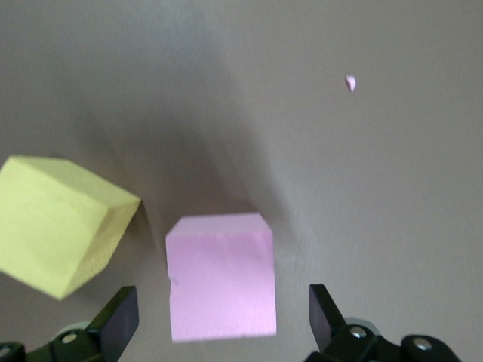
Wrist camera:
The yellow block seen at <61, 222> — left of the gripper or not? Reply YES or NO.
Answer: YES.
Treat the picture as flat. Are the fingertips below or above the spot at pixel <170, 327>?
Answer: Above.
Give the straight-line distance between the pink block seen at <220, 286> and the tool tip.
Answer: About 0.3 cm.
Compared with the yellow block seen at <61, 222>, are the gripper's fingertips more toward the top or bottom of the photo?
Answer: Bottom.
